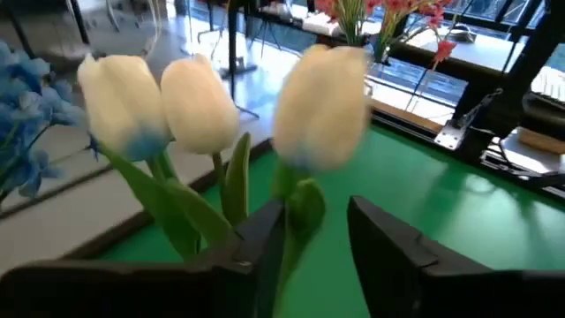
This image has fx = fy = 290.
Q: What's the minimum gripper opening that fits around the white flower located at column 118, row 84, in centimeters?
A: about 2.9 centimeters
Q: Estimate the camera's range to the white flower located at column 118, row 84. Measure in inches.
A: about 4.5 inches
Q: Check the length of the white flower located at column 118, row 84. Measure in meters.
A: about 0.044 meters
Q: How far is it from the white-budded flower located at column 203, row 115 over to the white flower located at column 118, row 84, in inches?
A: about 1.4 inches
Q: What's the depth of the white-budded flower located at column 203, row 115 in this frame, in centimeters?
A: about 12.2 centimeters
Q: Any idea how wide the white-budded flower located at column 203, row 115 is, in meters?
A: about 0.028 meters
